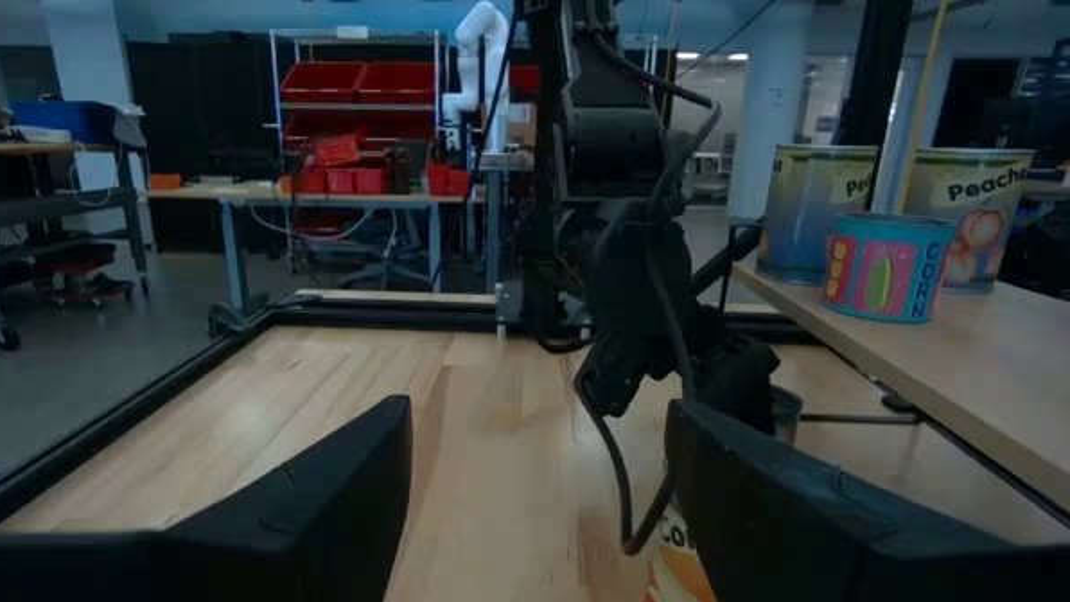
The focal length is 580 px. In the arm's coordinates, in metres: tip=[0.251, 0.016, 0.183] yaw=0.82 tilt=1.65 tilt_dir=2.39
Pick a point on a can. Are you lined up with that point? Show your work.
Can: at (964, 191)
Where the gripper would land if lowered vertically: below the picture
Error right in the picture ≈ 0.314 m
Error up in the picture ≈ 0.313 m
Picture right, in the arm's axes = (cos(yaw), sin(yaw)) = (cos(0.82), sin(0.82)) = (0.682, 0.731)
Picture up, in the arm's axes = (-sin(yaw), cos(yaw)) = (-0.731, 0.682)
Move = error right × picture right + error up × picture up = 0.314 × (0.682, 0.731) + 0.313 × (-0.731, 0.682) = (-0.015, 0.443) m
Goal = tip + move = (0.251, 0.016) + (-0.015, 0.443) = (0.236, 0.459) m
Length of the move = √((-0.015)² + 0.443²) = 0.443 m
Lined up (within 0.02 m)? 0.443 ≥ 0.02, so no
